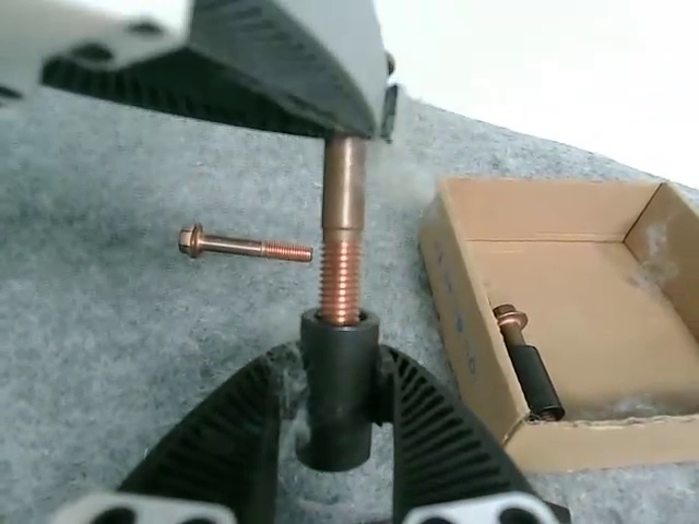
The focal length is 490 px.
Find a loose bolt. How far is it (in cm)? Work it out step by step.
Pixel: (245, 246)
Opposite edges: (178, 239), (305, 246)
Apparent size = √((305 - 178)² + (246 - 239)²) = 127 px
Physical size ≈ 7.1 cm
Distance from the camera = focal length × physical size / apparent size = 490 × 7.1 / 127 = 27.4 cm
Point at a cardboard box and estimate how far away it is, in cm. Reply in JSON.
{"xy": [463, 311], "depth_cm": 23.2}
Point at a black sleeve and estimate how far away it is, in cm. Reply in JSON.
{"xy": [340, 333], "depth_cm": 10.7}
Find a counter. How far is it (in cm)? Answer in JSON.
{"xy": [132, 360], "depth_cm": 23.1}
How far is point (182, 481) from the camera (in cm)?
7.9
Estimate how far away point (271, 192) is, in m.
0.340
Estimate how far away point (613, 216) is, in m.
0.324
